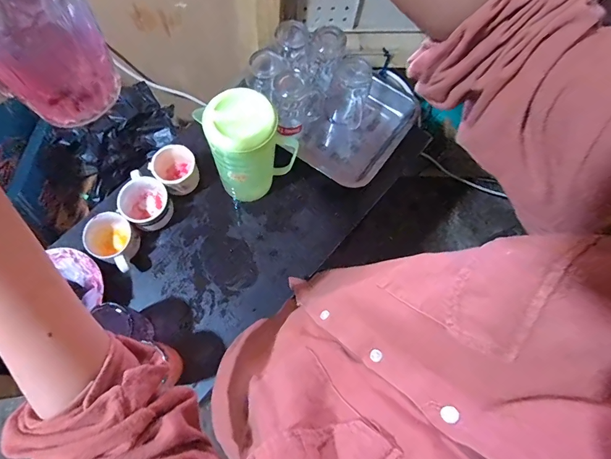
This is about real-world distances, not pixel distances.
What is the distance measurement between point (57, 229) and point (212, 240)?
380 millimetres

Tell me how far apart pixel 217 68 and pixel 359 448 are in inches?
36.13

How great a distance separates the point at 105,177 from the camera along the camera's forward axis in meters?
0.74

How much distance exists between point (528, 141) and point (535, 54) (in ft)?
0.18

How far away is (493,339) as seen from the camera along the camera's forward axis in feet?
0.75

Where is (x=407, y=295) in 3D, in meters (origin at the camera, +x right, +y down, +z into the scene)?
(0.081, 0.053, 0.303)

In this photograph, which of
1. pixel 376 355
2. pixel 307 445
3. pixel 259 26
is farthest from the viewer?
pixel 259 26

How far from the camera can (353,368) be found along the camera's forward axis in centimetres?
31.1

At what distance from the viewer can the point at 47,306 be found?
20.6 centimetres

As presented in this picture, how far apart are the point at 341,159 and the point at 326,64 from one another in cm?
18.5

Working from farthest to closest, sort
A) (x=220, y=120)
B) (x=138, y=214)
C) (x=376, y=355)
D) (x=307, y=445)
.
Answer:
(x=138, y=214), (x=220, y=120), (x=376, y=355), (x=307, y=445)

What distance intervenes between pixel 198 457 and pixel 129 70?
0.90 meters

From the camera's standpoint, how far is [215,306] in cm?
62.6

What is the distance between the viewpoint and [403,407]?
0.26 meters

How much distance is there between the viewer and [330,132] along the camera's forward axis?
0.77 m

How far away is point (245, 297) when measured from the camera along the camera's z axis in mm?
637

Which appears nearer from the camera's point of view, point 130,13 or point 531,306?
point 531,306

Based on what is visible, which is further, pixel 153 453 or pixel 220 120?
pixel 220 120

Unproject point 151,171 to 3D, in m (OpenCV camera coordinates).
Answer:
(-0.279, -0.104, 0.627)

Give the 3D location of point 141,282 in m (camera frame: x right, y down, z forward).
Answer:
(-0.296, 0.094, 0.623)

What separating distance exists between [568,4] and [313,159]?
1.634ft

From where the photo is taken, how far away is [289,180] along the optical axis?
2.288ft

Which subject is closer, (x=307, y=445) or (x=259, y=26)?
(x=307, y=445)
